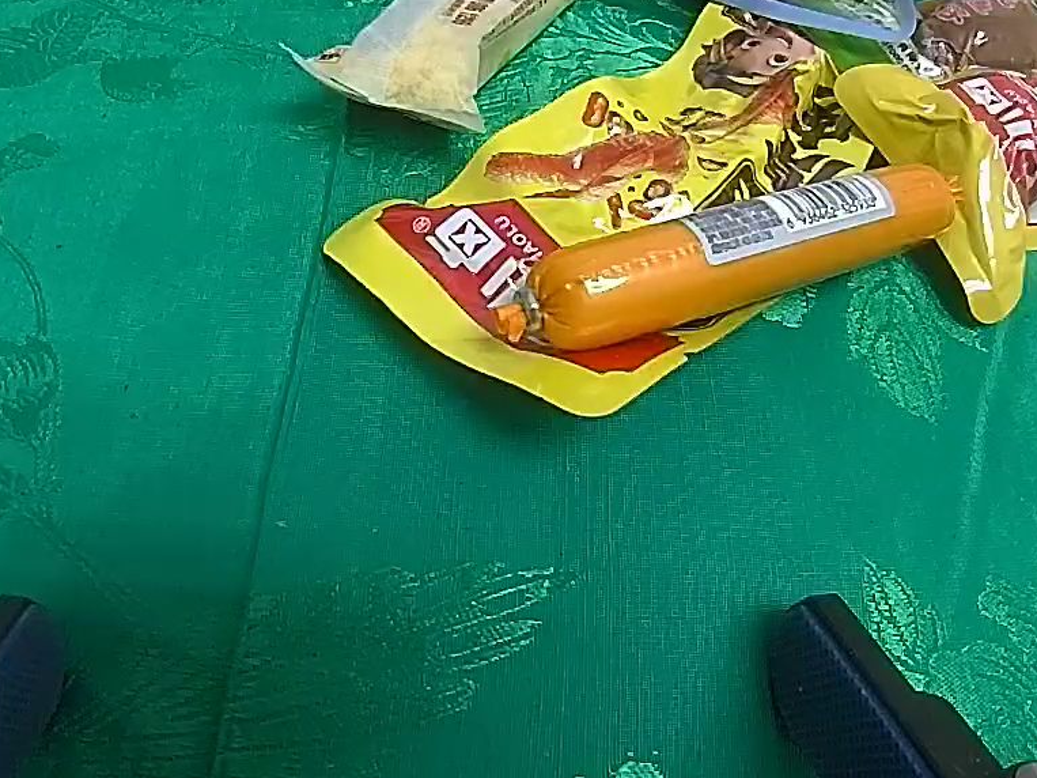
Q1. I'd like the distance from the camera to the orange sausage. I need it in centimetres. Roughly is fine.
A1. About 12 centimetres from the camera.

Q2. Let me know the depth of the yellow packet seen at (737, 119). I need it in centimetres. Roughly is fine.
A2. The depth is 16 centimetres.

